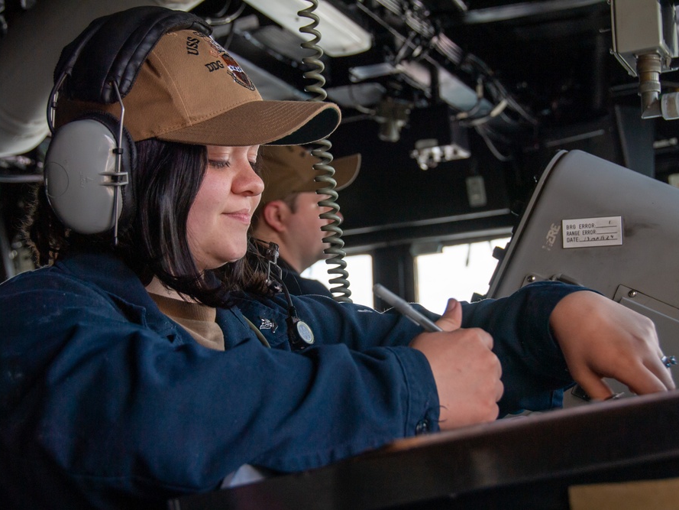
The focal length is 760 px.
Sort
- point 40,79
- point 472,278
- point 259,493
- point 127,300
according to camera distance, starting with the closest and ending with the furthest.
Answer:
point 259,493
point 127,300
point 40,79
point 472,278

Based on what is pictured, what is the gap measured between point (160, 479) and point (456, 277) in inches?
173

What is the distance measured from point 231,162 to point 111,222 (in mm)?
228

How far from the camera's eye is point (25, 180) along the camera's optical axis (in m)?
4.50

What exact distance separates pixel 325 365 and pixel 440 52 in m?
3.12

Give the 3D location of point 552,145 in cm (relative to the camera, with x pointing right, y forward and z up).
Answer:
(121, 431, 62)

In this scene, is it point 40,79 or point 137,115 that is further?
point 40,79

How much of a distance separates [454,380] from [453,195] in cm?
425

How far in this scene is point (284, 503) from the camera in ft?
1.95

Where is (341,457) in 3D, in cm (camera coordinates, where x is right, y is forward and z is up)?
(0, 73, -19)

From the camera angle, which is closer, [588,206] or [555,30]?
[588,206]

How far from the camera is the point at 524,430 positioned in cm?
58

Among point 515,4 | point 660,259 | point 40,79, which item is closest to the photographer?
point 660,259

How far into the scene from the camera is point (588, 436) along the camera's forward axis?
22.1 inches

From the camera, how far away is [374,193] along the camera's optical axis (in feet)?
16.9

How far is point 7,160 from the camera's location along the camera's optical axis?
4334mm

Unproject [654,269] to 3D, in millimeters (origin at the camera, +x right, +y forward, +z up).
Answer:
(554, 1340, -25)

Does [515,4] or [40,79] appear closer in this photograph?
[40,79]

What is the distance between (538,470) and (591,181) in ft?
3.26

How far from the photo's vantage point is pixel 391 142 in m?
5.07

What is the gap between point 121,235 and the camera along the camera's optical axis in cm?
108

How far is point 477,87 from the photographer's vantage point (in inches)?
158

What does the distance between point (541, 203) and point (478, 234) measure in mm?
3530
